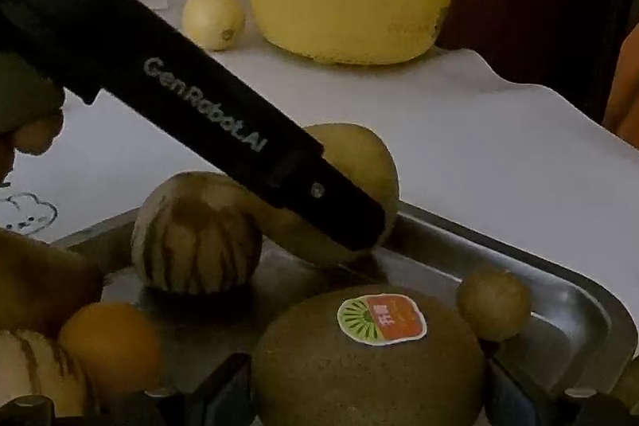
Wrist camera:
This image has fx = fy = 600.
To look directly at the small orange located at (114, 341), should a person sharing the camera's viewpoint turn right or left?
Answer: left
Which way should the metal tray located at (578, 337) be pushed to move it toward the middle of the photo, left or right?
Answer: left
